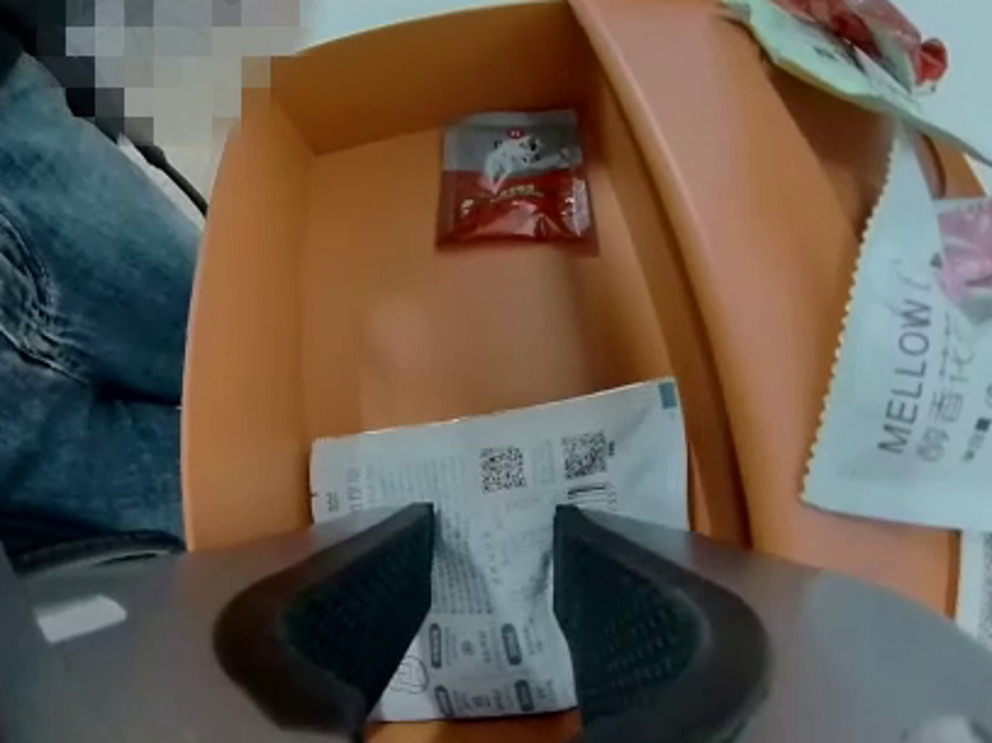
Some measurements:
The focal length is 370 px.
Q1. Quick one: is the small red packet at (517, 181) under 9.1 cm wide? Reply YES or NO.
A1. YES

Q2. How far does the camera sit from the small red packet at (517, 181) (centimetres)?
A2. Roughly 14.1 cm.

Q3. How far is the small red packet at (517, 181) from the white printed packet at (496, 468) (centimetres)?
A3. 10.8 cm or so.

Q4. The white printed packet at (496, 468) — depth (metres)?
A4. 0.108 m.

